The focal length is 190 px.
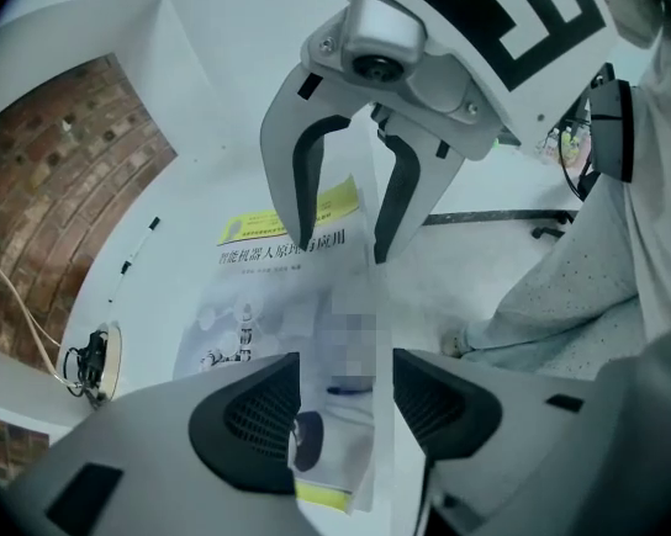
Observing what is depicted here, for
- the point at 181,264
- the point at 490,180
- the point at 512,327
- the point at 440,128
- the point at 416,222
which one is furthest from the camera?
the point at 490,180

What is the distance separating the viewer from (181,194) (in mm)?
432

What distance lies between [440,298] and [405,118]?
35.56 inches

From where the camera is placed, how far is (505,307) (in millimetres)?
396

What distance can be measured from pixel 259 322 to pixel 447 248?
1.041 meters

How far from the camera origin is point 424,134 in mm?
89

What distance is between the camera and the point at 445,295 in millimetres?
820

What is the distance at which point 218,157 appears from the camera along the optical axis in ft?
1.566

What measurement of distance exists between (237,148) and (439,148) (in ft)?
1.902

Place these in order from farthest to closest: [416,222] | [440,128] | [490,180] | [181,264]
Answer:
1. [490,180]
2. [181,264]
3. [416,222]
4. [440,128]

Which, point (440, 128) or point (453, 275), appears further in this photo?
point (453, 275)

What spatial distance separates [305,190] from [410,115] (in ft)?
0.257

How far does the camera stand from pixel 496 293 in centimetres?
73.9

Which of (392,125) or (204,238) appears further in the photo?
(204,238)

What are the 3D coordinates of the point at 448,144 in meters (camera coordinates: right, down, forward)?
(0.068, -0.075, 0.089)

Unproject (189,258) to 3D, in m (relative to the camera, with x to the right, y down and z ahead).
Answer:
(-0.248, -0.015, 0.275)

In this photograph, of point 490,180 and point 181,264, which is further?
point 490,180

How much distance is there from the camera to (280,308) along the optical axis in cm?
14.8

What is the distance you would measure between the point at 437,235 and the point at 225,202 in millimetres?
1025

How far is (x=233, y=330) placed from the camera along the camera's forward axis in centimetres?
14.4

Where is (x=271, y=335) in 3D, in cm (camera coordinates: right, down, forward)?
(-4.9, 5.2, 13.6)

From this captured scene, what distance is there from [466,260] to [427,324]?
0.413 metres

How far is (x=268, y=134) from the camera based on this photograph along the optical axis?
9.7cm
